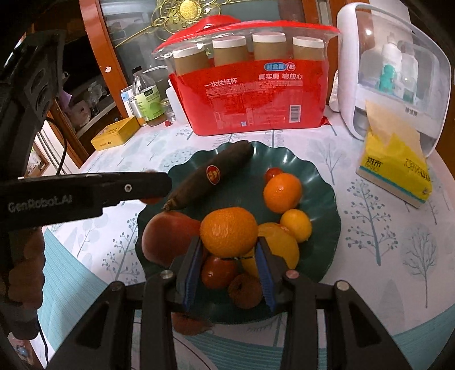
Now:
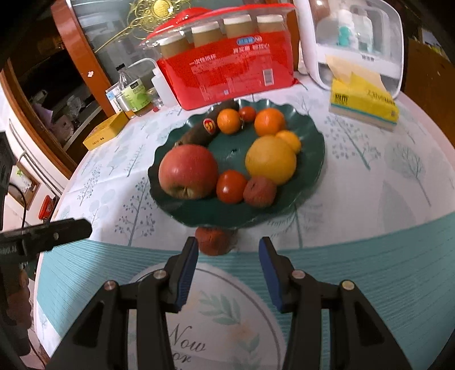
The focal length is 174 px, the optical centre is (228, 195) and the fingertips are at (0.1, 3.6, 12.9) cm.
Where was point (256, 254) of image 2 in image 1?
[229, 342]
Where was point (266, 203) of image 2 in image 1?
[249, 307]
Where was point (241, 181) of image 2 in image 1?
[229, 271]
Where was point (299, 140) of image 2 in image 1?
[310, 223]
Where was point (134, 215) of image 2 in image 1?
[121, 256]
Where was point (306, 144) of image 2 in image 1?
[317, 229]
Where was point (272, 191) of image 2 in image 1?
[258, 297]
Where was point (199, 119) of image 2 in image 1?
[204, 160]
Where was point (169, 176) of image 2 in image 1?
[151, 251]
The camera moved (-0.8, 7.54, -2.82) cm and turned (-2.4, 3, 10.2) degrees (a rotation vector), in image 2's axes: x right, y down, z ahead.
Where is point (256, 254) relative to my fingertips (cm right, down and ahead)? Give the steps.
Same point in image 1: (229, 342)
Lens distortion: too large to triangulate
Estimated depth ≈ 15.6 cm
Right of the camera ≈ 2.7 cm
Down from the camera ≈ 5.5 cm
From the fingertips = (right, down, depth) − fingertips = (2.7, 5.5, 15.6) − (0.1, 3.6, 12.9) = (2.6, 1.9, 2.7) cm
Is that point where the fingertips would close? no
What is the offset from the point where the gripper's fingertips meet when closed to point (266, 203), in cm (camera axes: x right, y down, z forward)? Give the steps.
Same point in image 1: (249, 307)
Lens distortion: too large to triangulate
Estimated depth ≈ 15.4 cm
Right of the camera = (x − centre x) × depth / focal length = (266 − 228) × 15.4 / 174 = 3.4 cm
Down from the camera = (y − centre y) × depth / focal length = (203 − 195) × 15.4 / 174 = 0.7 cm
From the fingertips = (right, down, depth) − fingertips = (3.4, 0.7, 15.4) − (0.1, 3.6, 12.9) = (3.3, -2.9, 2.5) cm
Is that point where the fingertips would close? no
